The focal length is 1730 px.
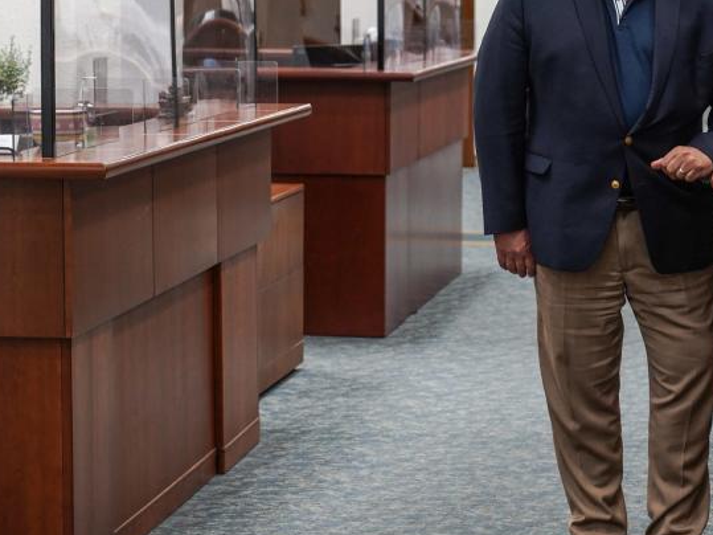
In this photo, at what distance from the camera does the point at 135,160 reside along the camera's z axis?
3.69 metres

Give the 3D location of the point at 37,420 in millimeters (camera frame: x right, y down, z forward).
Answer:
(-667, 319, 3650)

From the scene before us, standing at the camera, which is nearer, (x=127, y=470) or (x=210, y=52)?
(x=127, y=470)

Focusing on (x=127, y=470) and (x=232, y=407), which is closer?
(x=127, y=470)

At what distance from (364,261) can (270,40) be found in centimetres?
102

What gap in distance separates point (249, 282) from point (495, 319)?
2414 mm

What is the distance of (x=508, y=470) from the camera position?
4.86 m

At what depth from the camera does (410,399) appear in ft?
19.0

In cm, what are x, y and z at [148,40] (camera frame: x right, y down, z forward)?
(-53, -58, 438)

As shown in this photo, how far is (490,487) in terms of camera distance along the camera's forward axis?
4.68 meters

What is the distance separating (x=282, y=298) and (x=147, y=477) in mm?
1829

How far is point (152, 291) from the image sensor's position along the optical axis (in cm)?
412

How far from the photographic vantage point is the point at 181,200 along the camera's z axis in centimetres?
434

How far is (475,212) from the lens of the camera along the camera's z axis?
36.0ft

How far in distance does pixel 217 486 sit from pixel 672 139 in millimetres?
1761

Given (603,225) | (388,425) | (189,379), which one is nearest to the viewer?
(603,225)

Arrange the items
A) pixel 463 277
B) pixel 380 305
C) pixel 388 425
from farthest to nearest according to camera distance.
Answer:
pixel 463 277 > pixel 380 305 > pixel 388 425

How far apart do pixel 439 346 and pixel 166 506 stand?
2.48 metres

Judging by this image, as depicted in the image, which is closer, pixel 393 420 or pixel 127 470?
pixel 127 470

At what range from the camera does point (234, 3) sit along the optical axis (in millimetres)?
5086

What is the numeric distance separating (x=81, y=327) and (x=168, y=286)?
637 mm

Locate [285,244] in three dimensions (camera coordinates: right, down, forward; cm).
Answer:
(-25, -8, 604)

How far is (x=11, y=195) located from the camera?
3.54 metres
